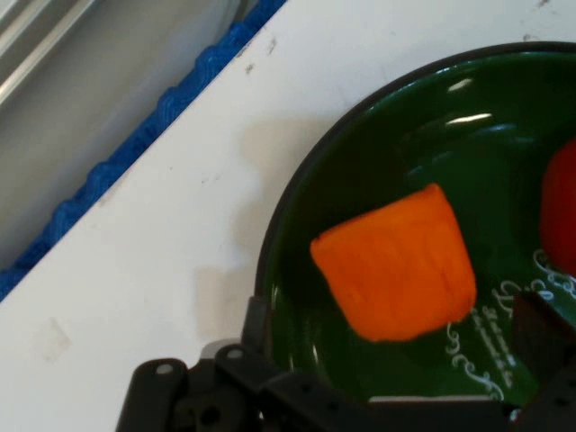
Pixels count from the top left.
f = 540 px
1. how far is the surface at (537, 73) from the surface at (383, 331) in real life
12.4 centimetres
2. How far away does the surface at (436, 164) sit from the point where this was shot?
25.1 centimetres
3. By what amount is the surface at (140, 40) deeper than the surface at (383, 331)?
27.9 centimetres
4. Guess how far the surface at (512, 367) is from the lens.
24.2 centimetres
